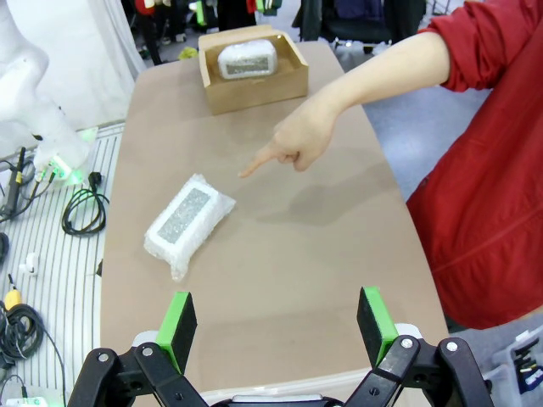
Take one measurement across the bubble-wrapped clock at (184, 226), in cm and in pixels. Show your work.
Real span ≈ 15.3 cm
Edge pixels: (161, 258), (214, 188)
Span in the image = √((214 - 161)² + (258 - 188)²) = 88 px
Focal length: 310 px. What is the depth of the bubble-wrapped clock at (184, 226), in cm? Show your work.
Distance = focal length · real span / span in the image = 310 · 15.3 / 88 = 53.9 cm
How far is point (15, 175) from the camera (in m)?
0.780
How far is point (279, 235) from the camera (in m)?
0.543
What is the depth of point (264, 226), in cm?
55.5
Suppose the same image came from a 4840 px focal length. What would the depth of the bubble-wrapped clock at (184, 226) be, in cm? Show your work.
Distance = focal length · real span / span in the image = 4840 · 15.3 / 88 = 841.5 cm
